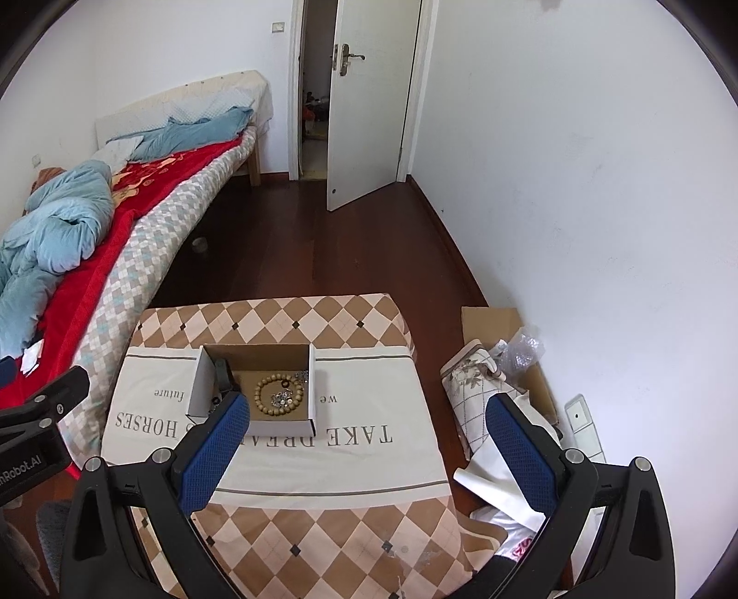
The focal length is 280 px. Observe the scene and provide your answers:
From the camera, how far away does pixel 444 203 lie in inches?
60.29

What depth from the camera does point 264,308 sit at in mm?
541

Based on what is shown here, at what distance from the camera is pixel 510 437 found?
0.09m

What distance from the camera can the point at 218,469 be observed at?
7.7cm

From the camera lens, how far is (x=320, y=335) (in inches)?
20.11

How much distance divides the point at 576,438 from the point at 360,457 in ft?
2.16

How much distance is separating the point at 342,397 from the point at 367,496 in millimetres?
161

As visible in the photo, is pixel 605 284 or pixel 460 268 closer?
pixel 605 284

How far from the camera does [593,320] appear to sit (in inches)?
22.64

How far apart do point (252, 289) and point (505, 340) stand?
104.0cm

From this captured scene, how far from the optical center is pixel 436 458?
37.6 cm

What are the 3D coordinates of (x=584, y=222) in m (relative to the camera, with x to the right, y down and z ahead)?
(0.591, -0.246, 0.578)

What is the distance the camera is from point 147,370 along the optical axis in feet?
1.35

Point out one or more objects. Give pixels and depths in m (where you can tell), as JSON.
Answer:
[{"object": "black watch", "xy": [221, 374], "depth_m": 0.379}, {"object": "wooden bead bracelet", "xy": [279, 395]}, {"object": "checked cloth", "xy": [369, 460], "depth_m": 0.368}, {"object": "small open cardboard box", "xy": [307, 381]}]

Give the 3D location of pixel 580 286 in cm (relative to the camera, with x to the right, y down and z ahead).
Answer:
(58.7, -7.4, 62.3)

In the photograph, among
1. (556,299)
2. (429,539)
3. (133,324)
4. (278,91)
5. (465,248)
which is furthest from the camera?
(278,91)

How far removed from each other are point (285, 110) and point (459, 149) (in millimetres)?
1270

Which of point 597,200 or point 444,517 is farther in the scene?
point 597,200
